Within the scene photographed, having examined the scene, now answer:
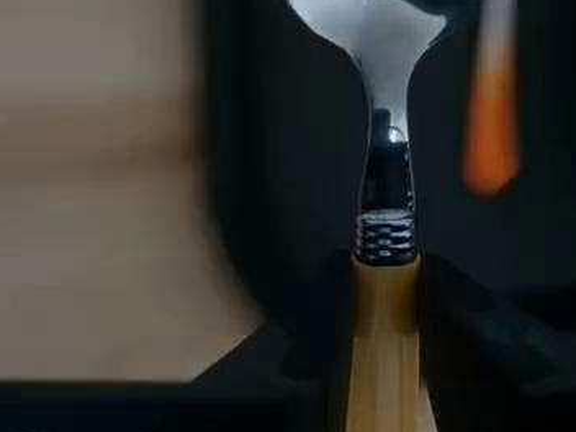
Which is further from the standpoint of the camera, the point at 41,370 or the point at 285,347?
the point at 41,370

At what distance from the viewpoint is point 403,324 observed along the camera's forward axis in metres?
0.098

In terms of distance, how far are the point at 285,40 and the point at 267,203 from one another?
53mm

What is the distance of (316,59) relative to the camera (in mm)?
174

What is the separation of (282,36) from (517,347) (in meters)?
0.132

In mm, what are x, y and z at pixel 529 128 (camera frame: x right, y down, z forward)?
(94, -34, 196)

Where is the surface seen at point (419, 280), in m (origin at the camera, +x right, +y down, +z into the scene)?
(0.023, 0.011, 0.093)

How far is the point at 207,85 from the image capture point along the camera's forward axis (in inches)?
6.55

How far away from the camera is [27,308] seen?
160 mm

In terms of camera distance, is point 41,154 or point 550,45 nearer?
point 41,154

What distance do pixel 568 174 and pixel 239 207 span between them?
0.133 m

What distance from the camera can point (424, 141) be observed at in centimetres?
18.5

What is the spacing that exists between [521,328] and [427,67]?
0.438 ft

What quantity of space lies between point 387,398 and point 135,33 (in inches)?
4.90

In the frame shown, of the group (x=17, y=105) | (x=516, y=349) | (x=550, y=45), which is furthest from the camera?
(x=550, y=45)

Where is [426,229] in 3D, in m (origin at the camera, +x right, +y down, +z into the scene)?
(0.050, 0.005, 0.188)

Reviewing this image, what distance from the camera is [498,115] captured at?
0.616ft

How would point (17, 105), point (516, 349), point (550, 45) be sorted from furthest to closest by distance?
point (550, 45) > point (17, 105) > point (516, 349)

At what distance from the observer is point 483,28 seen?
184mm

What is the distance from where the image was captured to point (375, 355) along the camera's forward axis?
9.9 cm

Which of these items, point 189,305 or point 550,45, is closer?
point 189,305

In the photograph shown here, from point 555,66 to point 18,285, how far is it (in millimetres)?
202

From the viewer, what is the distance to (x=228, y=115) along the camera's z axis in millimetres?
165
